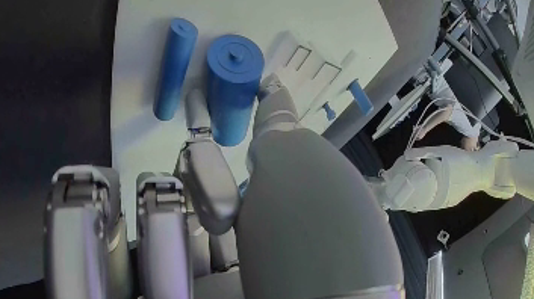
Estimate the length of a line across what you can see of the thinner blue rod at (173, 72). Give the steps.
True size: about 4.9 cm
Edge pixels: (164, 119), (185, 20)
Apparent size = sqrt((185 - 164)^2 + (119 - 20)^2) = 101 px
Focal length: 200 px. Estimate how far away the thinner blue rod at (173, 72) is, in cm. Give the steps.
Depth = focal length * true size / apparent size = 200 * 4.9 / 101 = 9.7 cm
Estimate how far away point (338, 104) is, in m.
0.307
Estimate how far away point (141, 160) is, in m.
0.162
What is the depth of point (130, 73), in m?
0.099
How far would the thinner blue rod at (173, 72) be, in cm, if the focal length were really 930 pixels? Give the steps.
Depth = focal length * true size / apparent size = 930 * 4.9 / 101 = 45.1 cm
